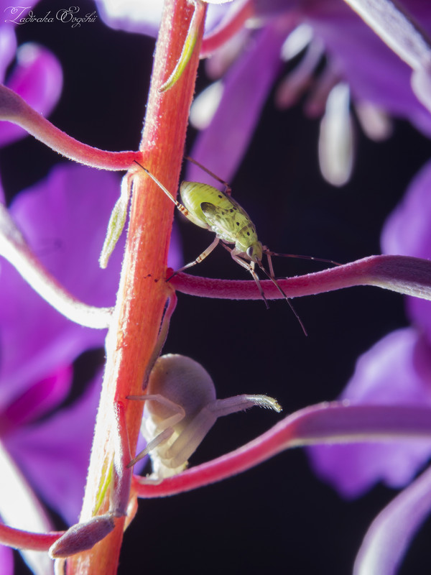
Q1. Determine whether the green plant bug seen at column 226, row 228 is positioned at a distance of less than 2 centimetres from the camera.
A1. no

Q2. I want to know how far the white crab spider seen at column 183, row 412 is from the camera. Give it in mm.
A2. 45 millimetres

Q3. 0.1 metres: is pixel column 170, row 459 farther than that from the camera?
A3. no

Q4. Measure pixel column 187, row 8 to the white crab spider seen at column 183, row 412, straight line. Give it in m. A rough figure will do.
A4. 0.02 metres

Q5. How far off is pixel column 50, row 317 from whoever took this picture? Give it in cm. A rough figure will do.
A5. 7 centimetres

